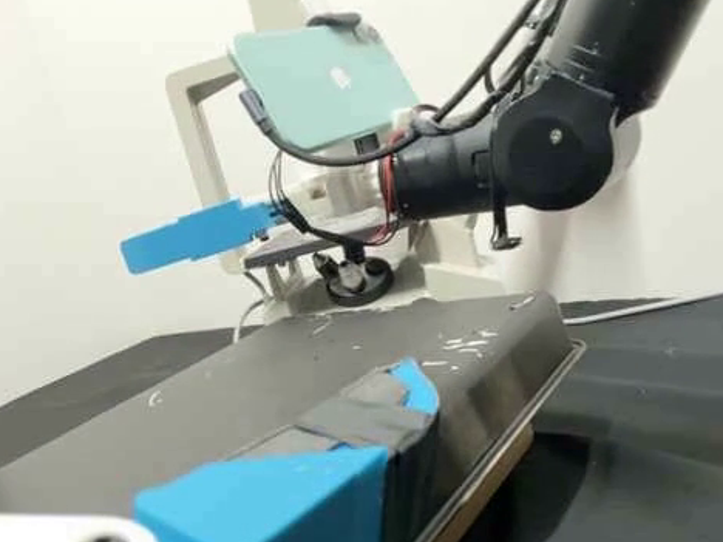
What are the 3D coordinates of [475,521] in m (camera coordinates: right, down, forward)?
(0.069, 0.154, 0.426)

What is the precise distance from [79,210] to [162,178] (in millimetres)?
211

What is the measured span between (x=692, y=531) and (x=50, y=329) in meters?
1.061

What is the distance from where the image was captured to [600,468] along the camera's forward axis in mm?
447

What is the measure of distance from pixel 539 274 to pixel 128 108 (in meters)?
0.711

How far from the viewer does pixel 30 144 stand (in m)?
1.162

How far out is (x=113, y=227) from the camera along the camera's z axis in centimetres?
122.8

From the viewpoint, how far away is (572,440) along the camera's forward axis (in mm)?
487

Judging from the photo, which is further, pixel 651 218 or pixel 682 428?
pixel 651 218

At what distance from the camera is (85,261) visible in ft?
4.018

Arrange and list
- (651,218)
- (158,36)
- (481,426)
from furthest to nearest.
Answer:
(158,36) → (651,218) → (481,426)

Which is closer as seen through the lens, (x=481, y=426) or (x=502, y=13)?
(x=481, y=426)

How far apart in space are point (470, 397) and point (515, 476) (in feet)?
0.402

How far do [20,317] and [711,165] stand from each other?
1006 millimetres

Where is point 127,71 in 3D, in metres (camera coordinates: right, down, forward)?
(-0.372, -0.316, 1.096)

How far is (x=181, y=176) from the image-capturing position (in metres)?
1.099

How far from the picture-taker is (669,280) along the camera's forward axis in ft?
2.419

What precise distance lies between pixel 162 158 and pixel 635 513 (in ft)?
2.995

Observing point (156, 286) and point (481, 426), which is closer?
point (481, 426)

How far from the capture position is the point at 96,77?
1.138 metres

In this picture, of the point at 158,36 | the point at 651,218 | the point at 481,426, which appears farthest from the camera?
the point at 158,36

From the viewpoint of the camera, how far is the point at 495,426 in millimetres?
382

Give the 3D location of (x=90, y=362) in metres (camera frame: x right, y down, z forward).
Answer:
(-0.489, 0.164, 1.211)
